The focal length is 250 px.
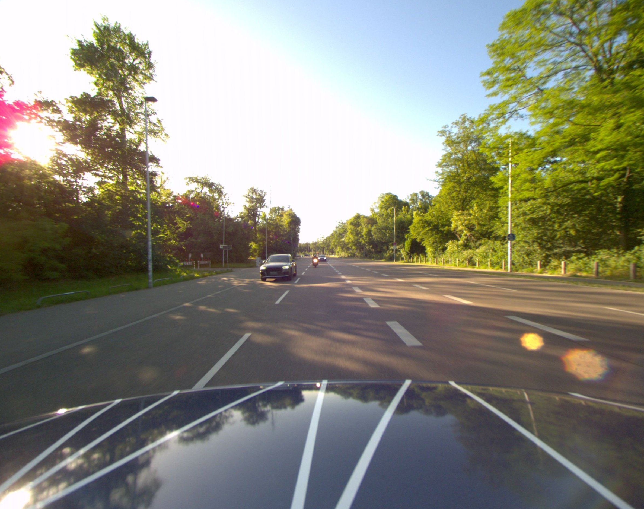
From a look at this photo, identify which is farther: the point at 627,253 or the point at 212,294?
the point at 627,253

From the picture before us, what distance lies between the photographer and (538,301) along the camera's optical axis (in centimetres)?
764

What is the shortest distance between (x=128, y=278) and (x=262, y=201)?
65.0 m

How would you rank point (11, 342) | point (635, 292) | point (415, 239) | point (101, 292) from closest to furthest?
point (11, 342)
point (635, 292)
point (101, 292)
point (415, 239)

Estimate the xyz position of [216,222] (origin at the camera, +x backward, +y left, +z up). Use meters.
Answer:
(-38.72, 16.43, 5.00)

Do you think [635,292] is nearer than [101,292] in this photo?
Yes

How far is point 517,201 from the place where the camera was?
20328 mm

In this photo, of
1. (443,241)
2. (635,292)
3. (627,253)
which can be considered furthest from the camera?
(443,241)

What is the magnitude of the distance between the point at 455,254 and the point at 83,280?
32.9 m

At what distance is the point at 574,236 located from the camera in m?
16.1

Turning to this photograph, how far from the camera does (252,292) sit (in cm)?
1139

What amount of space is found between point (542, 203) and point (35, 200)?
30754 millimetres

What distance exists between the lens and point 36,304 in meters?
9.30

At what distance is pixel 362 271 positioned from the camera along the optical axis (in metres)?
20.7

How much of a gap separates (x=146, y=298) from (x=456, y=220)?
31276mm

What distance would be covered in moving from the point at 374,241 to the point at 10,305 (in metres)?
69.2

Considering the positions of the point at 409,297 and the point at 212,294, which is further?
the point at 212,294

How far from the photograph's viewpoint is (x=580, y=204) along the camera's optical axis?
57.4 ft

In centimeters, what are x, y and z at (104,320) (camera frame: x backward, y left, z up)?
(-705, 615, -185)

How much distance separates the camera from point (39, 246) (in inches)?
393

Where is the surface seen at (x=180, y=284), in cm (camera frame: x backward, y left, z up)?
(-1583, 899, -193)

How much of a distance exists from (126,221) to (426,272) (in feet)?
70.8

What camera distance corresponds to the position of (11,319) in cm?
751
